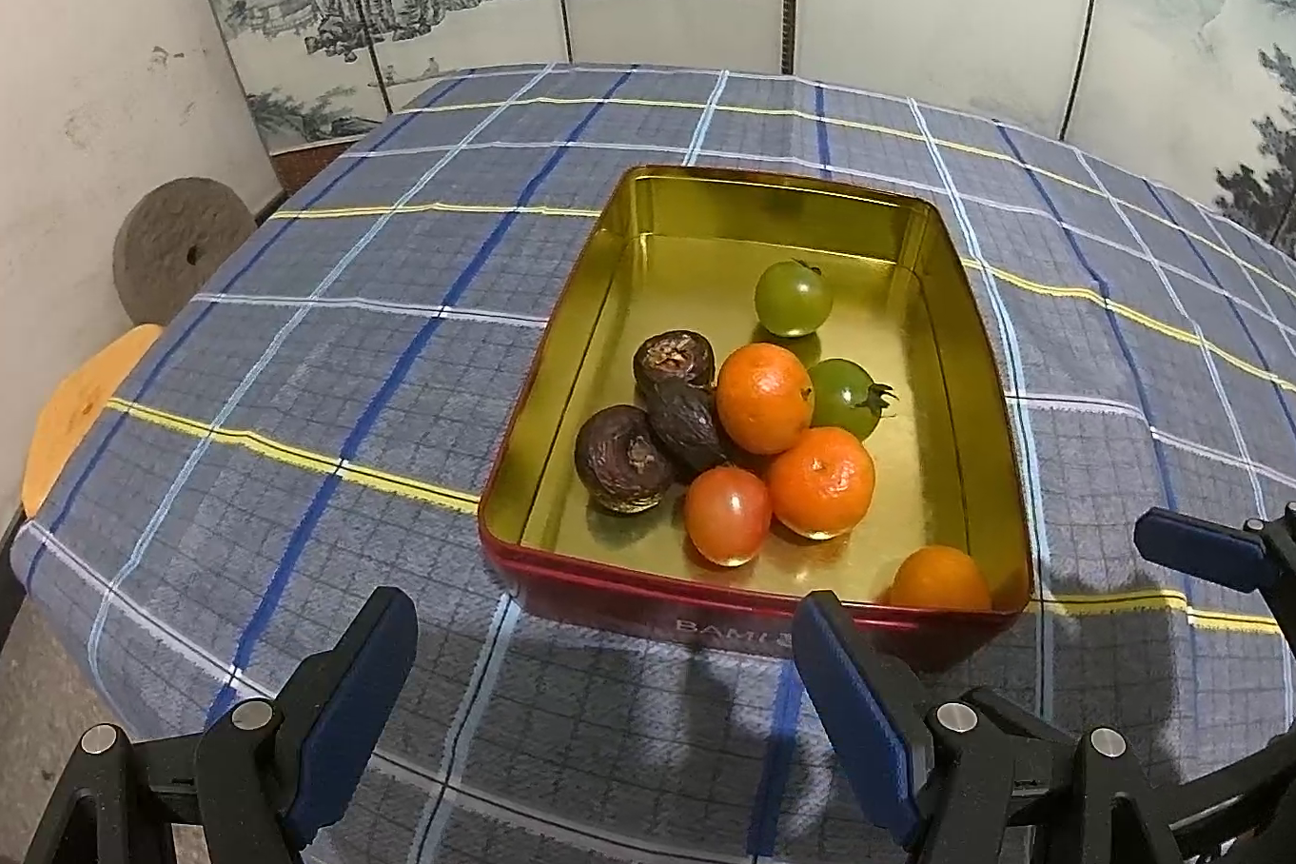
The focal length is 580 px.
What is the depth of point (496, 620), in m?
0.202
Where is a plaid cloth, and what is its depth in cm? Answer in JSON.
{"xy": [296, 384], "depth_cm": 28.8}
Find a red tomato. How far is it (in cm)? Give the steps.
Pixel: (726, 515)
Edge pixels: (723, 467), (732, 567)
Span in the image = sqrt((732 - 723)^2 + (567 - 467)^2) = 100 px
Actual span: about 3.4 cm
Distance = focal length * actual span / span in the image = 580 * 3.4 / 100 = 19.7 cm
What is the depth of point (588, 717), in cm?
17.7
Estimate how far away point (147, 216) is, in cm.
107.0
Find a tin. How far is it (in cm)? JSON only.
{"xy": [962, 327], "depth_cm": 22.3}
